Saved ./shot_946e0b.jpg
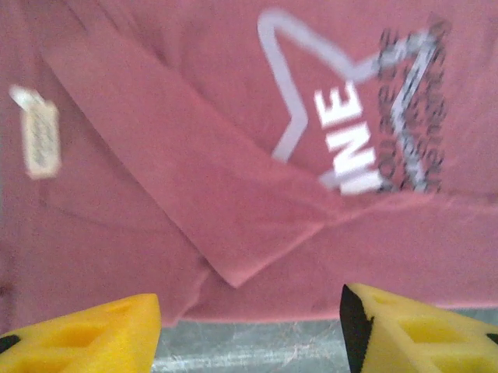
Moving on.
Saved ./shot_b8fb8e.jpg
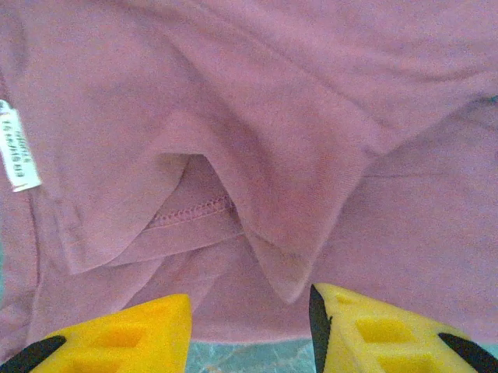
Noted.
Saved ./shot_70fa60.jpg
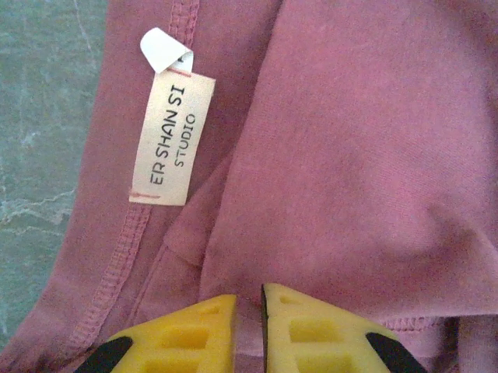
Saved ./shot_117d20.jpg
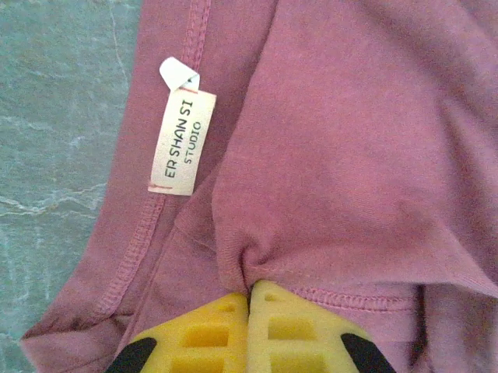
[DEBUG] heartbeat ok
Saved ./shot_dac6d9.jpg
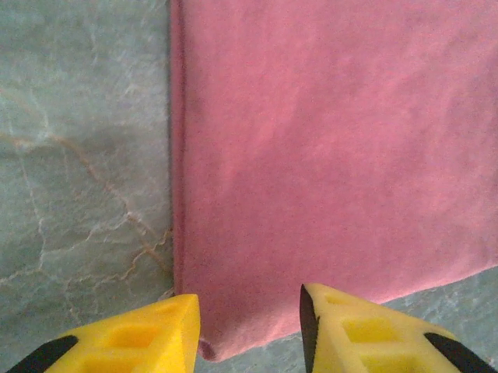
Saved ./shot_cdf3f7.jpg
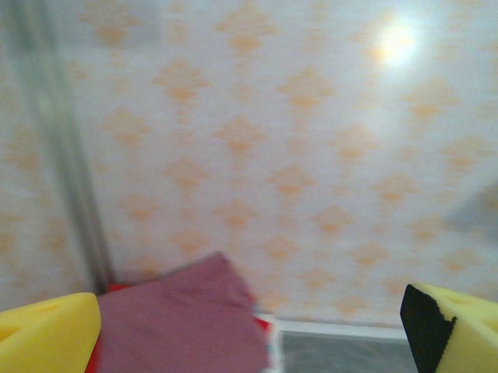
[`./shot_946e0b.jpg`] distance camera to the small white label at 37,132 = 171 mm
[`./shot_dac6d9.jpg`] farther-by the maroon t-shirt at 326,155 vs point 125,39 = 38 mm
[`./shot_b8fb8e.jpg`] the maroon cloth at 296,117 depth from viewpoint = 134 mm
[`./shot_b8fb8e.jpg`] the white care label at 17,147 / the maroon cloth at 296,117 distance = 144 mm
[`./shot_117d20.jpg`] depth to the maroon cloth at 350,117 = 110 mm
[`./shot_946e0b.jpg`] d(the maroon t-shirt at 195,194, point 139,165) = 38 mm
